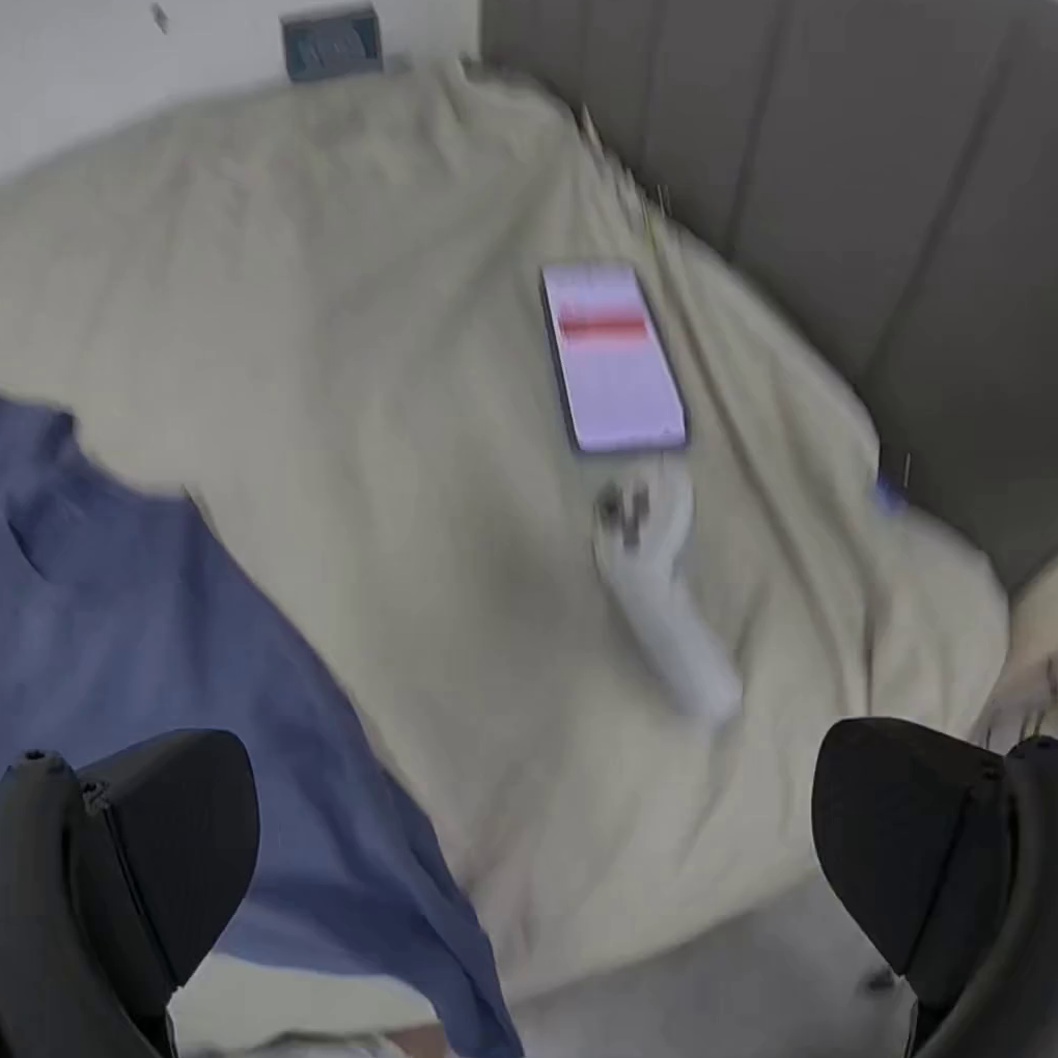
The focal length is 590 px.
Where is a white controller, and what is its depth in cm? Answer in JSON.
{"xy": [650, 508], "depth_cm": 29.6}
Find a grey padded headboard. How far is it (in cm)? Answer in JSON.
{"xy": [1031, 237], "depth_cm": 21.0}
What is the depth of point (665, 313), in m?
0.439
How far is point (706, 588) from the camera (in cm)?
31.0
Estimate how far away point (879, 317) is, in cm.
32.2
